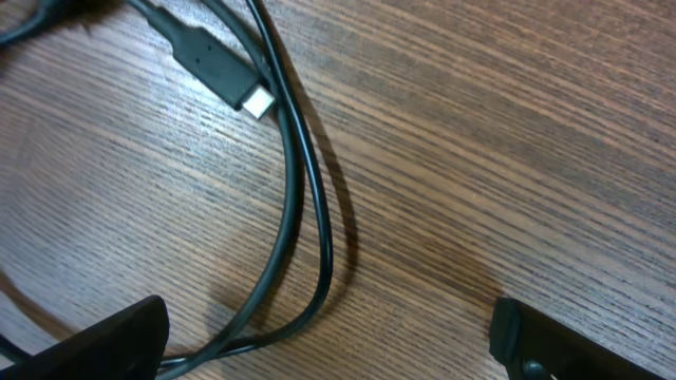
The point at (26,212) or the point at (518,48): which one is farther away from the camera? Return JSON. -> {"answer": "point at (26,212)"}
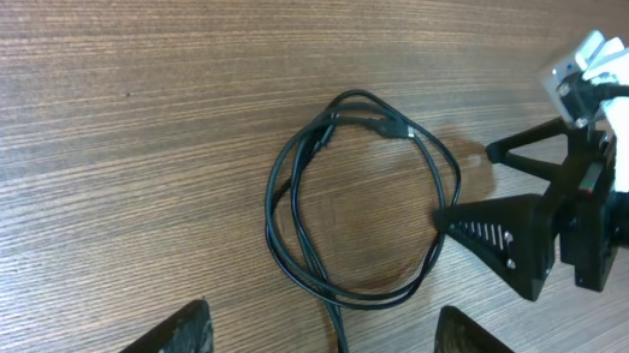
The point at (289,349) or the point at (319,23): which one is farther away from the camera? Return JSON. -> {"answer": "point at (319,23)"}
